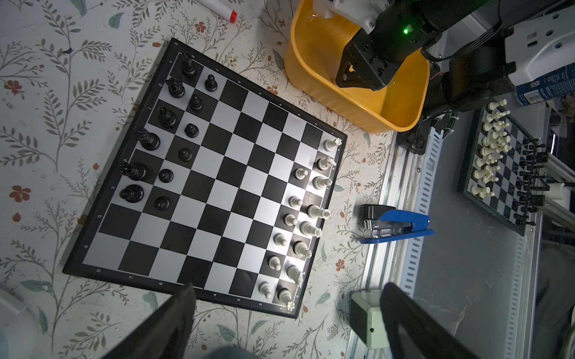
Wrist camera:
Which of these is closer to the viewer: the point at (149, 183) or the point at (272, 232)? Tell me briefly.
The point at (149, 183), it seems.
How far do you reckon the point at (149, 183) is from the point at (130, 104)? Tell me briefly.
The distance is about 3.9 inches.
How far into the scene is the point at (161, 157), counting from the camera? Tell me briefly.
I'd say 9.7 inches.
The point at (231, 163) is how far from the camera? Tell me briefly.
Roughly 10.8 inches.
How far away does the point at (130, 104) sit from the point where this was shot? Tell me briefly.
The camera is 9.9 inches from the point at (130, 104).
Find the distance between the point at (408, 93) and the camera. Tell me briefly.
Looks like 14.5 inches.
